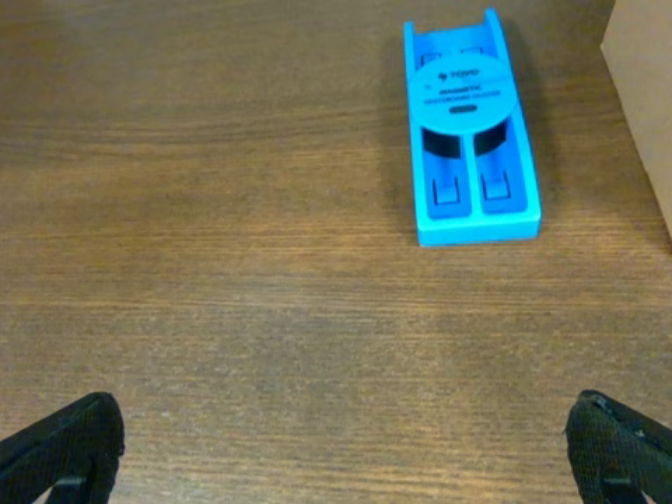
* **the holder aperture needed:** 5.2 cm
